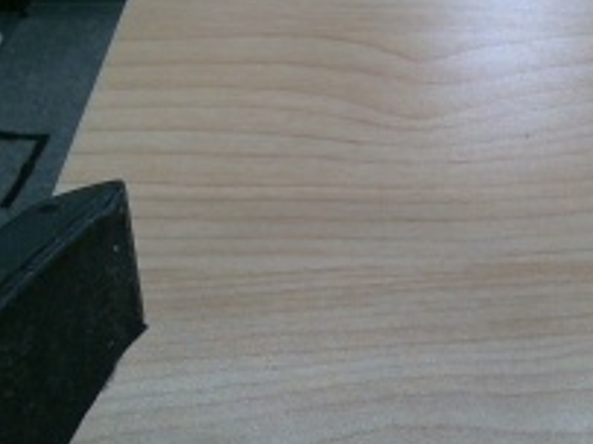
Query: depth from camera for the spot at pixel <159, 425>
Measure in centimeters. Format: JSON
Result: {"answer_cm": 13.5}
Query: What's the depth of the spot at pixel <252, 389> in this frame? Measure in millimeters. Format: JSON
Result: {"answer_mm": 138}
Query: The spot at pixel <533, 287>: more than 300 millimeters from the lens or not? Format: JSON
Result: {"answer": false}
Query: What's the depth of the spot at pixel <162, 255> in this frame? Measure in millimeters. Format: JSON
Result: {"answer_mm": 162}
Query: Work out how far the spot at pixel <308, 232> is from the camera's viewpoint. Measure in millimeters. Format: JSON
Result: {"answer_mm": 163}
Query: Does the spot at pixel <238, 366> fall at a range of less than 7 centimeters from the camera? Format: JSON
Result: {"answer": false}
